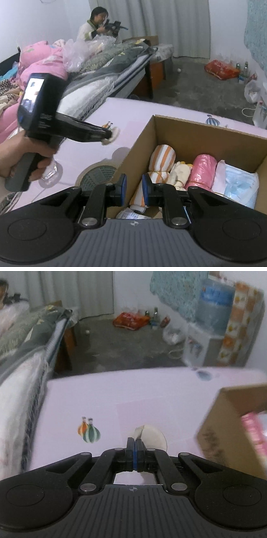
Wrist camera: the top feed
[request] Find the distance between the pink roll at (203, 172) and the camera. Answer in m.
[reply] 0.234 meters
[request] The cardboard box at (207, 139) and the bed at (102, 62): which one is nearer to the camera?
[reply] the cardboard box
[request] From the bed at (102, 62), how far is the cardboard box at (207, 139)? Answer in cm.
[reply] 64.4 centimeters
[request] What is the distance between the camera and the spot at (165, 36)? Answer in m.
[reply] 2.286 meters
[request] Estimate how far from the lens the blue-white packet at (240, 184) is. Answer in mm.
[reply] 194 millimeters
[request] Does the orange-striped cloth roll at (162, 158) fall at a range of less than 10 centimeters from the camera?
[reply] no
